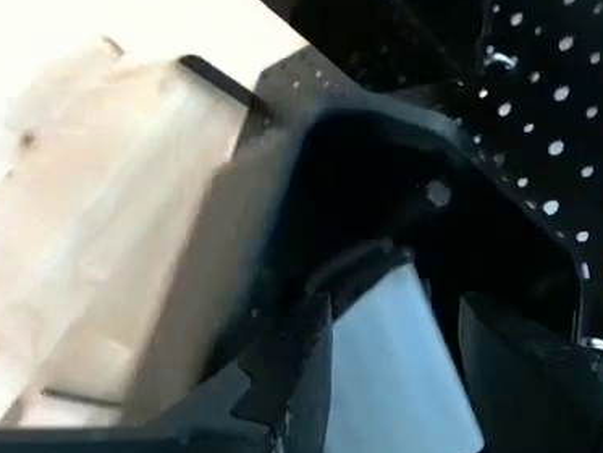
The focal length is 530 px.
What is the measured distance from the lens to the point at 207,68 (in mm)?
435

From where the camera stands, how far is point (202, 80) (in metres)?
0.432

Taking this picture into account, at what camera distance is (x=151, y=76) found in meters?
0.405

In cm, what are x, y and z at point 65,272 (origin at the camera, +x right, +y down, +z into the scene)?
(-15.5, 3.0, 35.6)

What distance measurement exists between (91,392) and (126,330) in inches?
1.77

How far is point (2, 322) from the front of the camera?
33.2cm

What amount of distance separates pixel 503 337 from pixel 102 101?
36.4 centimetres

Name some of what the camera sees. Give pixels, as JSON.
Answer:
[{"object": "pale block", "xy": [388, 374]}]

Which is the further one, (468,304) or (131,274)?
(131,274)

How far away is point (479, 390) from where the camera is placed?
90 mm

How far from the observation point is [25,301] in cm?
34.1

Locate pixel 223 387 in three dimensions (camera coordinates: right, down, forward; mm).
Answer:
(-9, 20, 66)

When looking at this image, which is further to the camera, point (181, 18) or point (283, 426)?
point (181, 18)

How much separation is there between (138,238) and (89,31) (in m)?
0.151

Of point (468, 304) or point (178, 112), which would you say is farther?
point (178, 112)

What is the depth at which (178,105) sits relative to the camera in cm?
41.7

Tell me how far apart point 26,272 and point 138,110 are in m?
0.137

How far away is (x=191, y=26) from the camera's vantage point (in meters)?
0.430
